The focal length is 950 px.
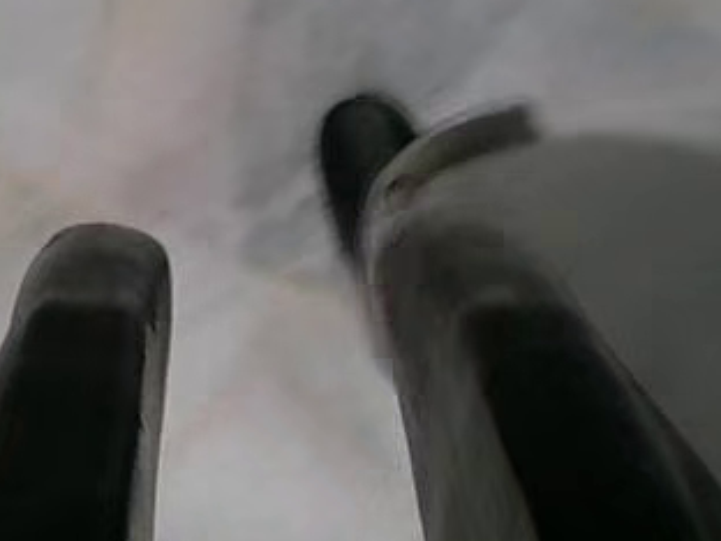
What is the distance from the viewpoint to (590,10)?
0.615 m

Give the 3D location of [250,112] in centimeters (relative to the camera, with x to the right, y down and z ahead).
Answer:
(-7.1, -10.4, 60.8)

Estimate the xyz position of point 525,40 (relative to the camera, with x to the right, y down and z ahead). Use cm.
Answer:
(10.5, -14.8, 61.5)

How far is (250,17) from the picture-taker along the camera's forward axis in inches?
23.48

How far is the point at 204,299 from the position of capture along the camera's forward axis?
62.8 cm

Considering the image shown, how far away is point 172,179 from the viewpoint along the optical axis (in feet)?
2.005

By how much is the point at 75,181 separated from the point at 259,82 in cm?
14.0

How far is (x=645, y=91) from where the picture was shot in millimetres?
629

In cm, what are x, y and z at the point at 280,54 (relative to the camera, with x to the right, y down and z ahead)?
(-5.1, -14.1, 60.2)

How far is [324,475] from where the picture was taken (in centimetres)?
65.1

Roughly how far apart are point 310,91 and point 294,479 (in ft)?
0.864

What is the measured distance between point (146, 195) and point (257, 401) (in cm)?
15.9

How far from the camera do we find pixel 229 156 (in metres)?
0.612

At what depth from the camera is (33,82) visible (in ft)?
1.942

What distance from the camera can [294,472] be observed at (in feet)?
2.134
